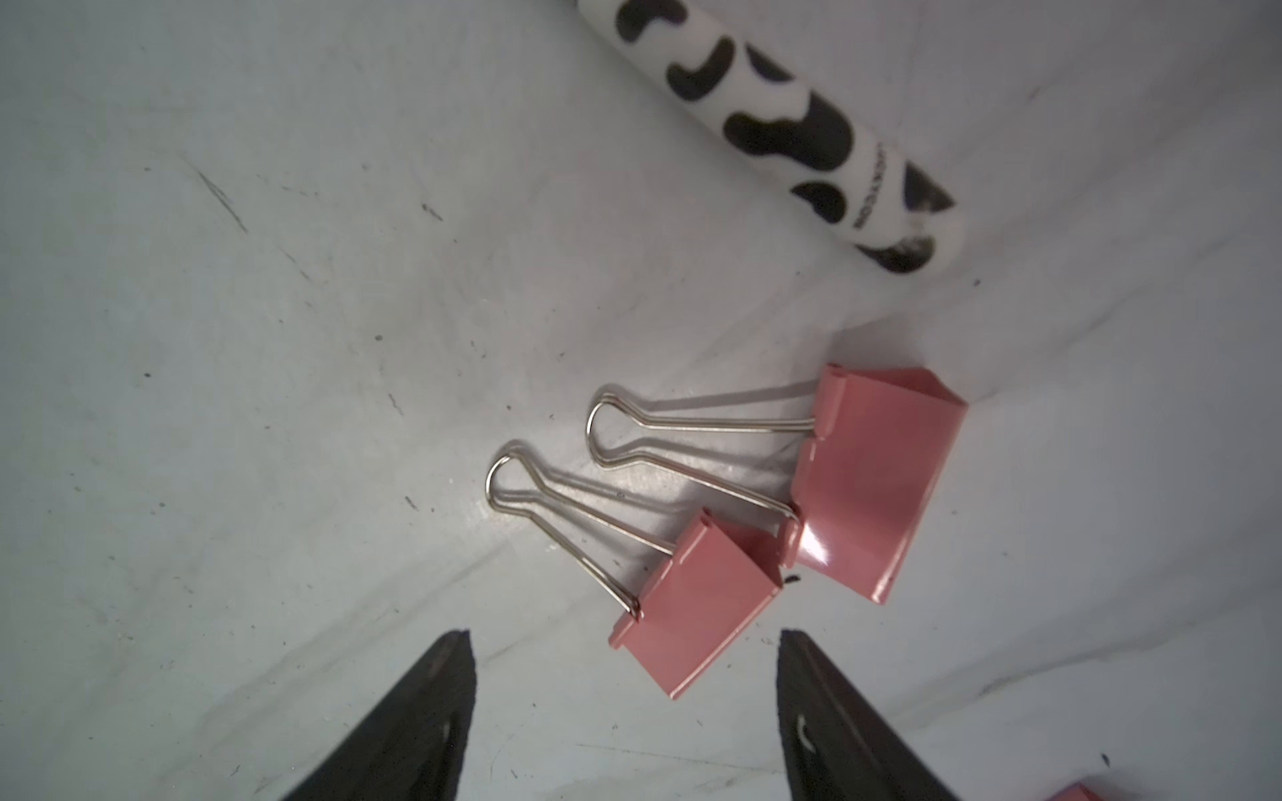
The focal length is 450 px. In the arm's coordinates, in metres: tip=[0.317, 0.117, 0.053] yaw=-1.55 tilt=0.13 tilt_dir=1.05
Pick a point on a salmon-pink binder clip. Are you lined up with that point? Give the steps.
Salmon-pink binder clip: pixel (714, 585)
Spot straight below the gripper: (643, 544)
Offset right in the image ≈ 0.019 m
Offset up in the image ≈ -0.001 m
Image right, in the arm's axes = (cos(yaw), sin(yaw)) = (cos(-1.55), sin(-1.55)) = (0.021, -1.000)
Image up, in the arm's axes = (-sin(yaw), cos(yaw)) = (1.000, 0.021)
Move = offset right × image right + offset up × image up = 0.019 × (0.021, -1.000) + (-0.001) × (1.000, 0.021) = (-0.001, -0.019) m
Goal = tip + move = (0.317, 0.117) + (-0.001, -0.019) = (0.316, 0.098) m
Distance to move = √((-0.001)² + (-0.019)²) = 0.019 m
Lined up (within 0.02 m)? 0.019 < 0.02, so yes
